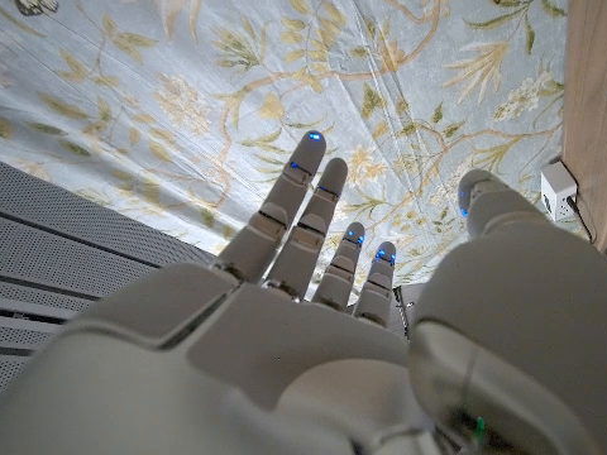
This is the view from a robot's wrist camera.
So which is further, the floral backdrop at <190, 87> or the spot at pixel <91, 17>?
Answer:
floral backdrop at <190, 87>
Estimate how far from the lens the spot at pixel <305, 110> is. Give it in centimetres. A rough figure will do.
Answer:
47
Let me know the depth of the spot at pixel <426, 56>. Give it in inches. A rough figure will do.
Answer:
16
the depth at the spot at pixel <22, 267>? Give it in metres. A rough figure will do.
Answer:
1.12
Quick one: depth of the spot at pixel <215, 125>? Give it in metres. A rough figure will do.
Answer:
0.49
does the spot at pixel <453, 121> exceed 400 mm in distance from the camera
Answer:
yes
